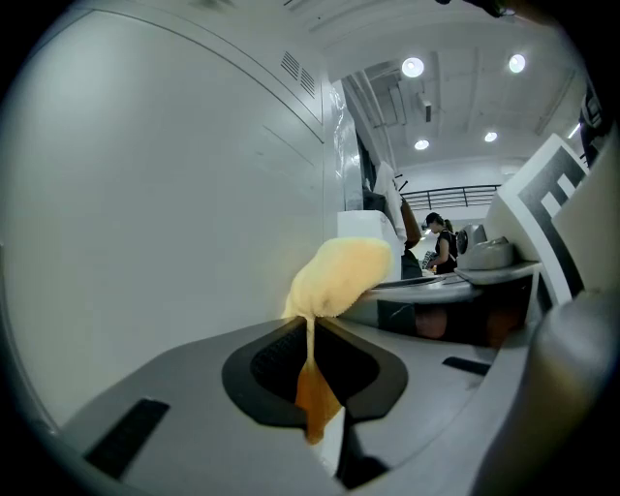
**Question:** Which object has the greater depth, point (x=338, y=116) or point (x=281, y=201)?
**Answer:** Point (x=338, y=116)

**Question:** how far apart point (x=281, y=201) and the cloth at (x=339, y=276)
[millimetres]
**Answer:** Approx. 69 millimetres

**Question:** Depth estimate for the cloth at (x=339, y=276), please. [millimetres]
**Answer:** Approx. 101 millimetres

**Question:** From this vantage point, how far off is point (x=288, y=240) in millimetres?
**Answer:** Approx. 109 millimetres

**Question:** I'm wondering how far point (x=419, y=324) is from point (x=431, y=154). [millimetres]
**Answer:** Approx. 6532 millimetres

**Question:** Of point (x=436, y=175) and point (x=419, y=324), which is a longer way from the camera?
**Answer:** Point (x=436, y=175)

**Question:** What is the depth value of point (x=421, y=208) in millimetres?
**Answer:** Approx. 4590 millimetres

